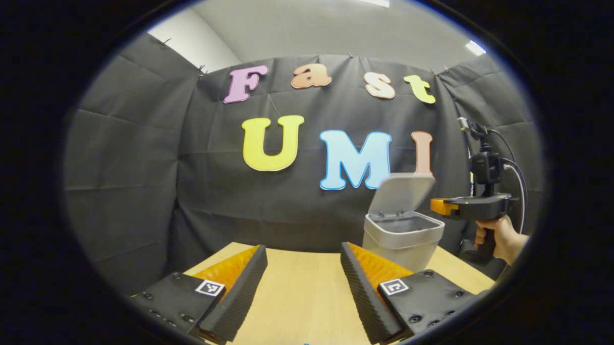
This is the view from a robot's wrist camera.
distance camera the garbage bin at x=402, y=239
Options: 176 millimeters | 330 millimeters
330 millimeters
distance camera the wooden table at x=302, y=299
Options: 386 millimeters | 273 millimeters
386 millimeters
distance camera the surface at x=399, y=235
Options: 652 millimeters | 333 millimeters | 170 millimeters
333 millimeters
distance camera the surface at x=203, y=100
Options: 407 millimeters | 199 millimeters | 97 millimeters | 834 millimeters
834 millimeters
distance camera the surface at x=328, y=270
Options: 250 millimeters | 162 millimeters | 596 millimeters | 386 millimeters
596 millimeters
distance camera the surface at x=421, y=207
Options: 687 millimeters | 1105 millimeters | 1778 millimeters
687 millimeters
